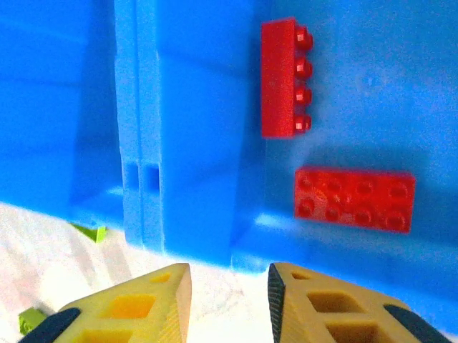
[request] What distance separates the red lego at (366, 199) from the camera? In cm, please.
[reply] 15.7 centimeters.
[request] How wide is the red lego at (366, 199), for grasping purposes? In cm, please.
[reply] 3.1 centimeters.
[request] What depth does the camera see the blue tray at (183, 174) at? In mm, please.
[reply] 120 millimeters.
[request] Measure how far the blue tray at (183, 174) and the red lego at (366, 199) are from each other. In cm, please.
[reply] 10.5 centimeters.
